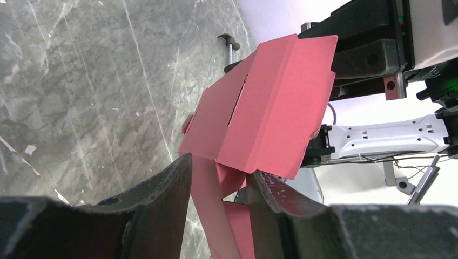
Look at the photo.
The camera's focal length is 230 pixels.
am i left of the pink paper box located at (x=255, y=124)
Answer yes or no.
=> Yes
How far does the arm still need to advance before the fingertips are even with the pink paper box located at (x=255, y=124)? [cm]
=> 1
